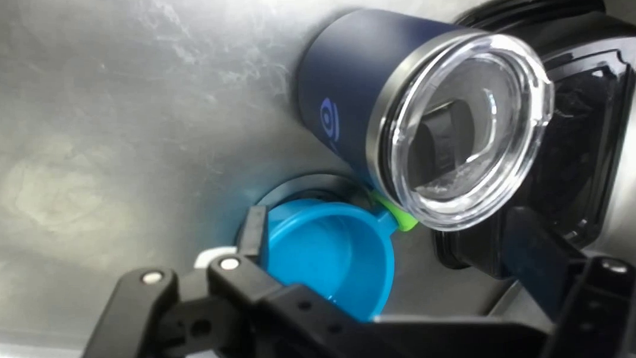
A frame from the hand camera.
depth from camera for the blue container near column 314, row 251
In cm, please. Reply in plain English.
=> That's 32.1 cm.
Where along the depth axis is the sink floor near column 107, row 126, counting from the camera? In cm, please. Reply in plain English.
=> Its depth is about 22.7 cm.
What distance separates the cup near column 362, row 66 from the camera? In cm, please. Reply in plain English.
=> Close to 19.5 cm.
